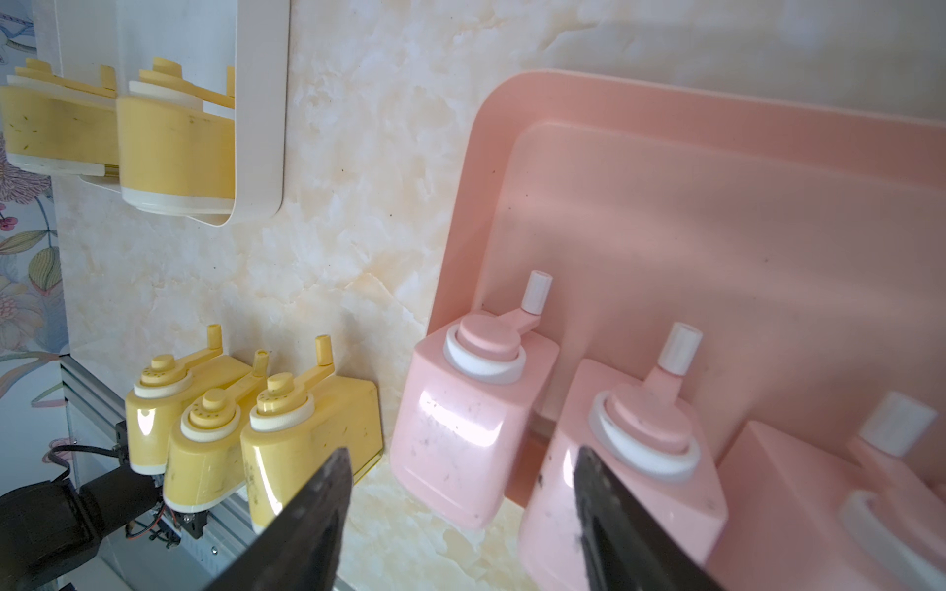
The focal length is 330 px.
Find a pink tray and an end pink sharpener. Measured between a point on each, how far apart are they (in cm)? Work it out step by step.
Pink tray: at (754, 220), depth ≈ 14.2 cm
End pink sharpener: at (481, 366), depth ≈ 12.7 cm
Difference in the image plane ≈ 13.1 cm
Depth difference = 14.2 − 12.7 = 1.5 cm
Straight-line distance = √(difference in the image plane² + depth difference²) = √(13.1² + 1.5²) = 13.2 cm
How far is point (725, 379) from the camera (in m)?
0.154
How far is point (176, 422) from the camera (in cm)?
23.9
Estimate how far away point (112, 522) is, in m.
0.380
